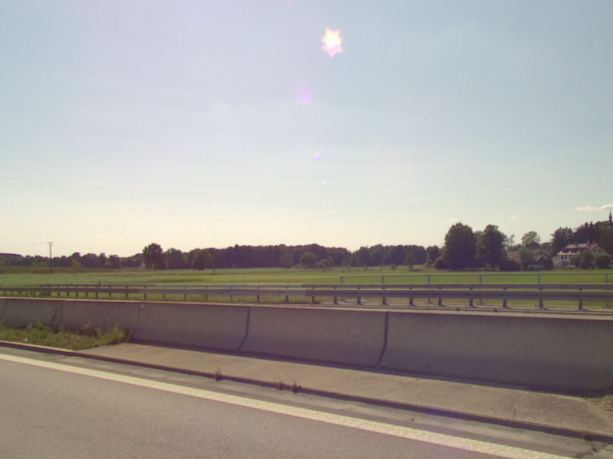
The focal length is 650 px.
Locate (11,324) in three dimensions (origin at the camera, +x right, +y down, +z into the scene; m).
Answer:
(-7.93, 2.52, 17.76)

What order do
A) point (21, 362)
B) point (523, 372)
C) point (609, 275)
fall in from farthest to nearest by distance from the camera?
1. point (609, 275)
2. point (21, 362)
3. point (523, 372)

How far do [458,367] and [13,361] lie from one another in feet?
27.3

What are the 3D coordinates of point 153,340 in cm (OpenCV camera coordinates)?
(-301, 214, 1286)

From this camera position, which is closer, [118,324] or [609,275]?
[118,324]

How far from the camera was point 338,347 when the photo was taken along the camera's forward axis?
960 centimetres

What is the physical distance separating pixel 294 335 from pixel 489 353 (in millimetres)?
3436

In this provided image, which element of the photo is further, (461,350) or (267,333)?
(267,333)

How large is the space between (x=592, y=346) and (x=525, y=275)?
1615 cm

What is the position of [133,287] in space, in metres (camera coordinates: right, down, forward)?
(-10.18, 3.38, 38.80)

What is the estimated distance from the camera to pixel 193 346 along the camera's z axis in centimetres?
1192

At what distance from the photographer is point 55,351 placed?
1299cm

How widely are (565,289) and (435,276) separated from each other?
5.69 meters

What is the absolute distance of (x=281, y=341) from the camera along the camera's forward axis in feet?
34.4

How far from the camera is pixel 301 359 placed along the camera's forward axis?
9905 millimetres

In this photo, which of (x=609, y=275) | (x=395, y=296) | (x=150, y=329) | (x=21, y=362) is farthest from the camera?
(x=395, y=296)

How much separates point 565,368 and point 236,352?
5.67 metres

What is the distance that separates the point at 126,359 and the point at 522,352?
678 centimetres

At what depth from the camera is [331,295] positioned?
27404 millimetres

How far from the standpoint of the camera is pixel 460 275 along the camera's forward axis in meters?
24.3

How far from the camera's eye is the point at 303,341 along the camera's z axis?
10.1 metres

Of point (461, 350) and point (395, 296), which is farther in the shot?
point (395, 296)

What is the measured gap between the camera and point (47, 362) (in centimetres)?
1158
